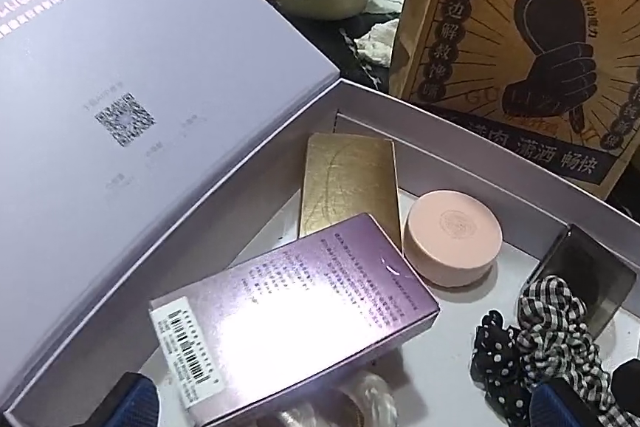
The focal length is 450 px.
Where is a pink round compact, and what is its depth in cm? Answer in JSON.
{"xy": [454, 238], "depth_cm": 21.4}
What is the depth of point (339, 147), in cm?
21.9
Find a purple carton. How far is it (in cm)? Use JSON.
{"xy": [299, 309], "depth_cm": 14.8}
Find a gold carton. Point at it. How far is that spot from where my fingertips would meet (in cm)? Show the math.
Where the fingertips would meet: at (339, 364), depth: about 13.1 cm
Gold carton: at (347, 183), depth: about 20.5 cm
Ahead = object depth - fingertip depth = 20.5 - 13.1 = 7.4 cm
Right of the fingertips: about 0.3 cm
Down from the fingertips: about -6.3 cm
Straight-line distance = sqrt(ahead^2 + right^2 + down^2) = sqrt(7.4^2 + 0.3^2 + (-6.3)^2) = 9.7 cm
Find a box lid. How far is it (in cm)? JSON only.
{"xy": [10, 102], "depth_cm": 13.5}
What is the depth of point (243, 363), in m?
0.136
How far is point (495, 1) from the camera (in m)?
0.182
